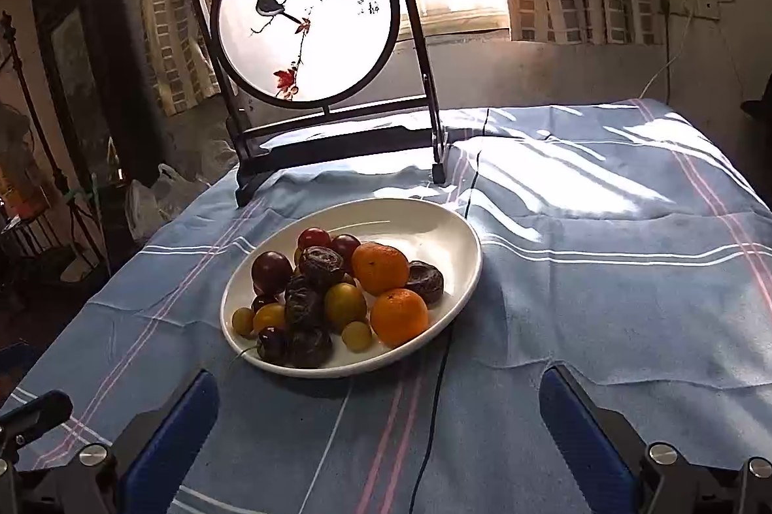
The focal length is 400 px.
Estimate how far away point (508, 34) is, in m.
1.04
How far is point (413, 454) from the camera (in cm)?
24.2
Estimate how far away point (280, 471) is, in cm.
24.9
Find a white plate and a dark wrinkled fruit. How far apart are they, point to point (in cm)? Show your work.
White plate: at (427, 232), depth ≈ 43.6 cm
Dark wrinkled fruit: at (310, 347), depth ≈ 31.0 cm
Offset in the image plane ≈ 14.4 cm
Depth offset = 43.6 - 31.0 = 12.6 cm
Straight-line distance = √(offset in the image plane² + depth offset²) = √(14.4² + 12.6²) = 19.1 cm
